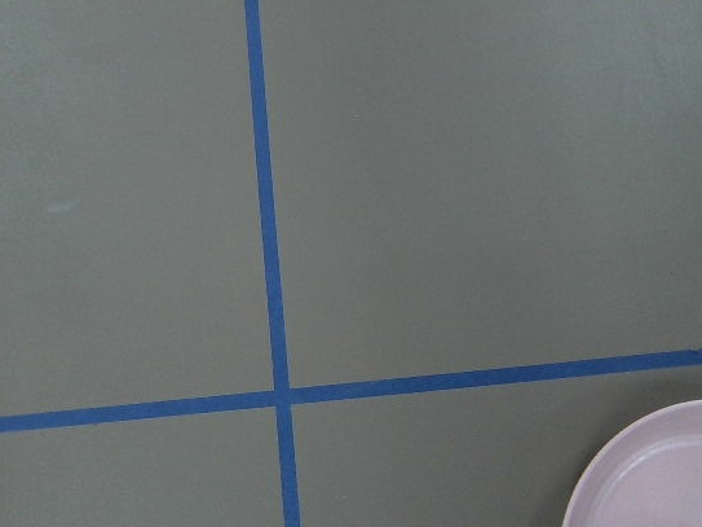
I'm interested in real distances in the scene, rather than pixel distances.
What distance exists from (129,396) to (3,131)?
0.671ft

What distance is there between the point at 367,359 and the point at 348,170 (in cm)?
12.7

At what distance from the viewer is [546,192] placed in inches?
16.10

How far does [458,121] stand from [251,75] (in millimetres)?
147

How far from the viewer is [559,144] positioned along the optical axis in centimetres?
41.4

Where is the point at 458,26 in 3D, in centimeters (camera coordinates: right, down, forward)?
(7.5, -16.6, 42.4)

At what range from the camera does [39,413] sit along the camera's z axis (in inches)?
14.99

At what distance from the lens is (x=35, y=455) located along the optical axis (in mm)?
377

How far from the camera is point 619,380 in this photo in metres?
0.39

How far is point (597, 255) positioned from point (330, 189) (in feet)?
0.60

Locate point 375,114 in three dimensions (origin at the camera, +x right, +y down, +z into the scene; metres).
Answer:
(0.017, -0.103, 0.414)

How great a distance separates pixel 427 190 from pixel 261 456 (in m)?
0.20

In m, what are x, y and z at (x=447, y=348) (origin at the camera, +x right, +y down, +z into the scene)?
(0.063, 0.055, 0.393)

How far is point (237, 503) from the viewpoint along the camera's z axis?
0.38 m

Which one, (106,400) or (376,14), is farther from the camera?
(376,14)

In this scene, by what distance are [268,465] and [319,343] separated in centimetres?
8.3

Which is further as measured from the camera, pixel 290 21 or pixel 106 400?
pixel 290 21

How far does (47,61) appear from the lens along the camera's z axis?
414mm

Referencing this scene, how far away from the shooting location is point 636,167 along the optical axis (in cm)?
41.3

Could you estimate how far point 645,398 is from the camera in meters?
0.39

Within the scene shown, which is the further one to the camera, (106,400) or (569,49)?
(569,49)
